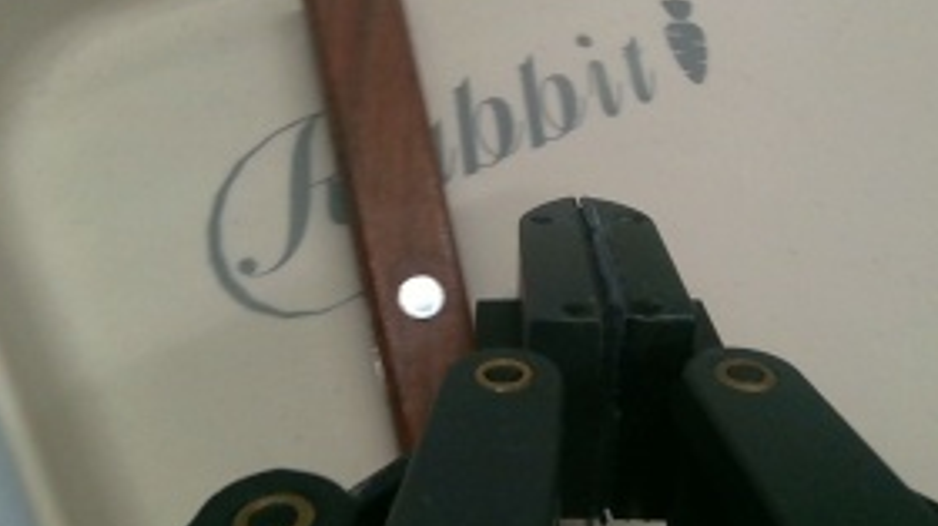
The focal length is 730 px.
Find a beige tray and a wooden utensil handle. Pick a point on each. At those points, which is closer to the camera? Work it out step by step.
Beige tray: at (902, 216), depth ≈ 13.8 cm
Wooden utensil handle: at (373, 135), depth ≈ 11.4 cm
Comparison: 11.4 < 13.8
Closer to the camera: wooden utensil handle
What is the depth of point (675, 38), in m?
0.14
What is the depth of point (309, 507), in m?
0.06
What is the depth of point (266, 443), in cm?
10.1
